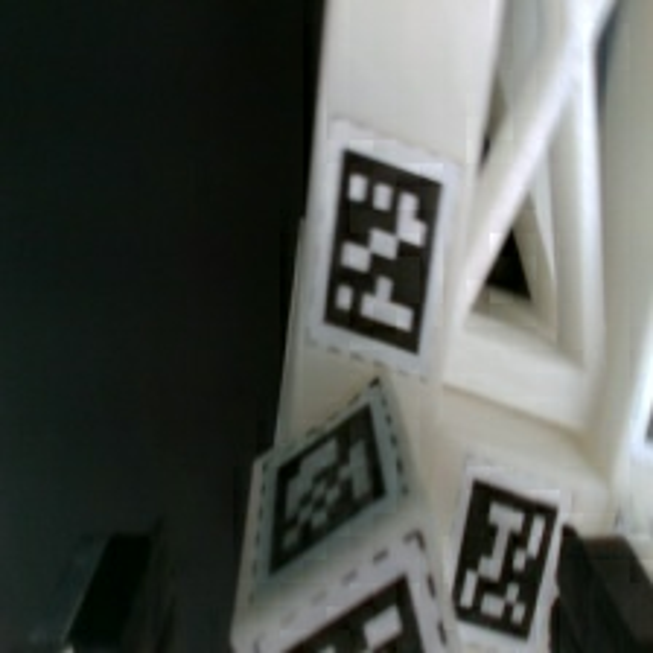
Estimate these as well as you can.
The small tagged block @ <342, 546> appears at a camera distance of 6.8 cm.
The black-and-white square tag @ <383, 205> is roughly 2.5 cm across.
